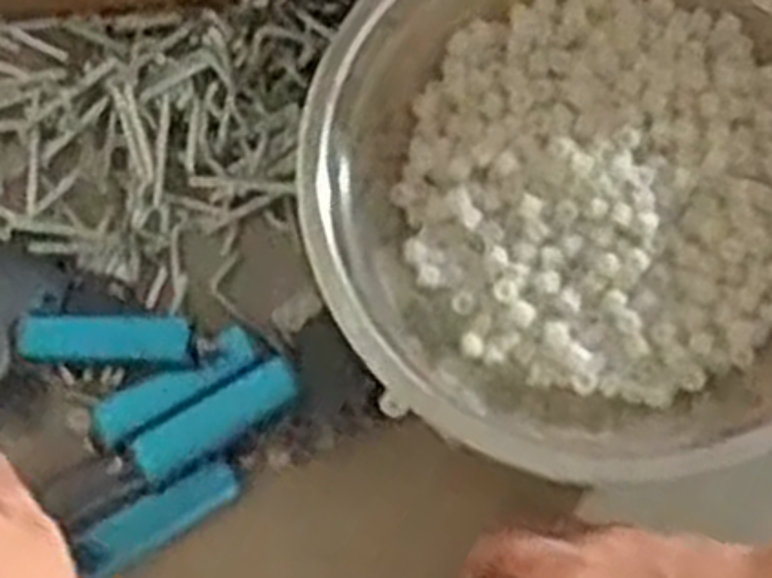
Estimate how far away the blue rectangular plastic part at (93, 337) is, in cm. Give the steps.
Endpoints: (14, 338), (192, 342)
True size ≈ 7.6 cm
Size in the image = sqrt((192 - 14)^2 + (342 - 338)^2) = 178 px
Focal length ≈ 1380 px
Depth = focal length * true size / size in the image = 1380 * 7.6 / 178 = 58.9 cm
